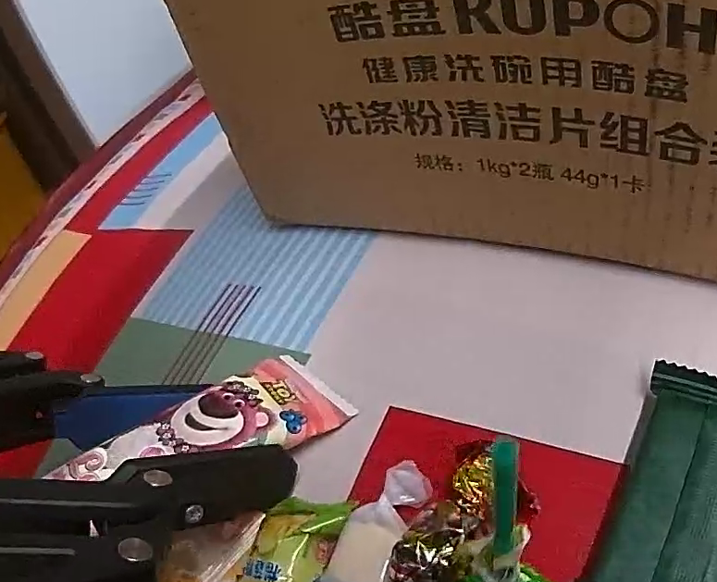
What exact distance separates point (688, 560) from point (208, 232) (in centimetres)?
24.3

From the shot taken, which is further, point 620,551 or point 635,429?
point 635,429

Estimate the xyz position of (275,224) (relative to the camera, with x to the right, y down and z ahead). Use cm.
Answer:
(-3.8, -3.1, 25.5)

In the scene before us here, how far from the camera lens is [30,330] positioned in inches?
11.25

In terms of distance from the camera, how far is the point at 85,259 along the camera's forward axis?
310mm

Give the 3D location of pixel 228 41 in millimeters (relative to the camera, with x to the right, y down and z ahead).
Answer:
(-47, -85, 176)

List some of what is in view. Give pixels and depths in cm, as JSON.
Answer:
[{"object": "dark green bar packet", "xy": [700, 538], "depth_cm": 10.1}, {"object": "yellow-green packet", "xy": [284, 575], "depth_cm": 12.7}]

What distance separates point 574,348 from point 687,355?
0.034 meters

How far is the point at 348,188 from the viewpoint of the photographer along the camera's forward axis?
20.8cm

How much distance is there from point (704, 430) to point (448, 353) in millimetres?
80

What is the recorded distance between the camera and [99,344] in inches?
9.73

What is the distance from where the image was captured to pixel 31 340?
27.8cm

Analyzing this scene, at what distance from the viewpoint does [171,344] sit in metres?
0.225

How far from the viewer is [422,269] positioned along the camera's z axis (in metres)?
0.203

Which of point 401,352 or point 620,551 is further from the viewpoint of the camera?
point 401,352

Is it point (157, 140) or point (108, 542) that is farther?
point (157, 140)

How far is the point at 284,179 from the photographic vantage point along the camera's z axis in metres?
0.219

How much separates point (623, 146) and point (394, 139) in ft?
0.232
